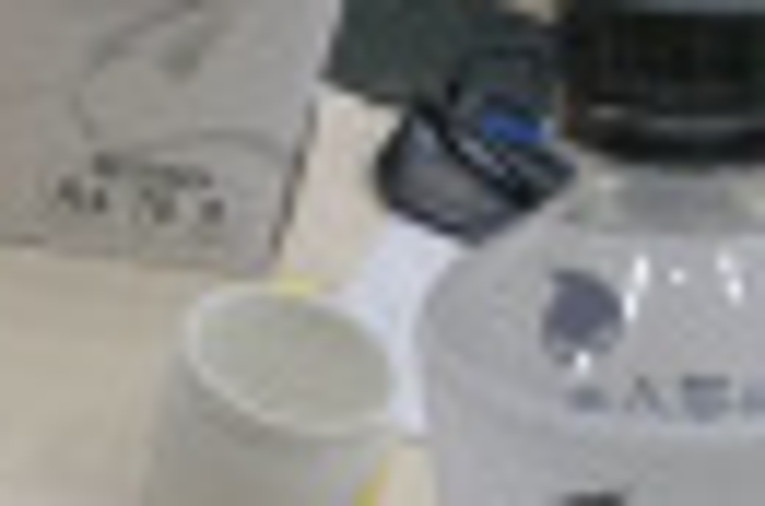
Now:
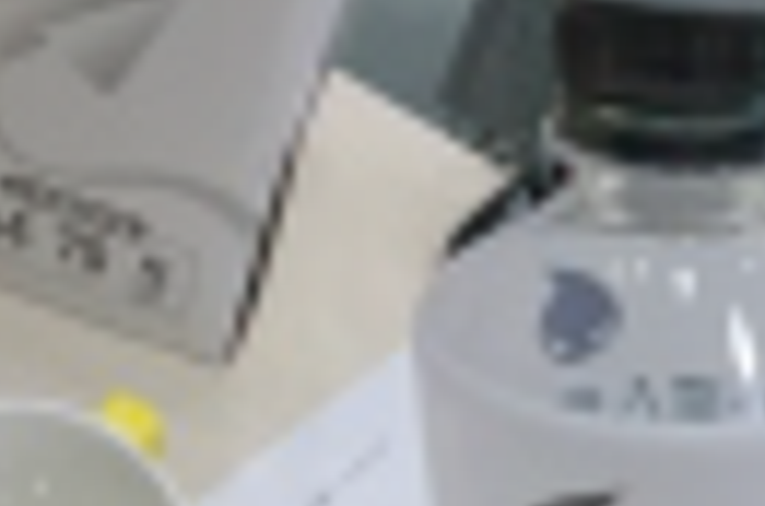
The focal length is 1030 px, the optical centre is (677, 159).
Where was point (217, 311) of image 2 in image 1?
[257, 234]
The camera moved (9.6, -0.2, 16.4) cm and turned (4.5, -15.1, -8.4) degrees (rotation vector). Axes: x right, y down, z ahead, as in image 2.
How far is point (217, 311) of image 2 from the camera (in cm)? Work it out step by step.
Match in image 1: (257, 234)
Lens distortion: too large to triangulate
Estimated depth ≈ 37.0 cm
